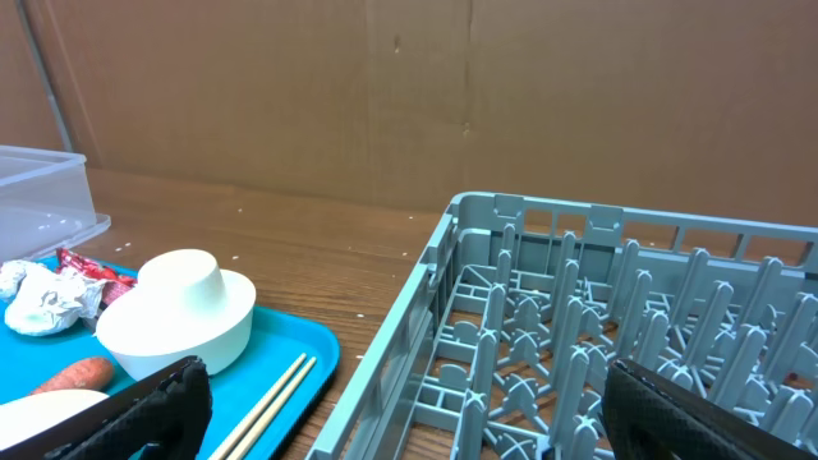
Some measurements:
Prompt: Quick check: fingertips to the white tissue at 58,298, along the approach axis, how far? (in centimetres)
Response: 23.6cm in the pointing direction.

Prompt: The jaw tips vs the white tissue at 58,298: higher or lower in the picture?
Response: The jaw tips are lower in the picture.

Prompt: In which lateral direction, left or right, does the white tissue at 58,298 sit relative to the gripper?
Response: From what I can see, left.

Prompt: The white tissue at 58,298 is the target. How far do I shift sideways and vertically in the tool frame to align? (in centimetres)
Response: Move the gripper 31.5cm left and 14.0cm down.

